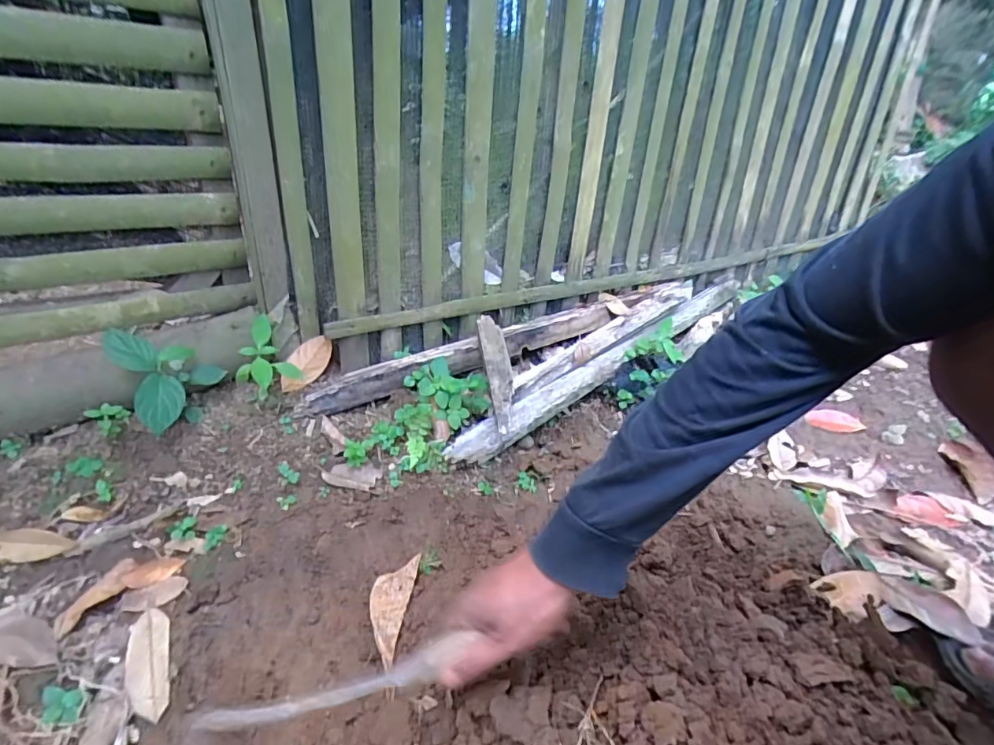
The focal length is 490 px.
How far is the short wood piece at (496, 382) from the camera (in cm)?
78.1
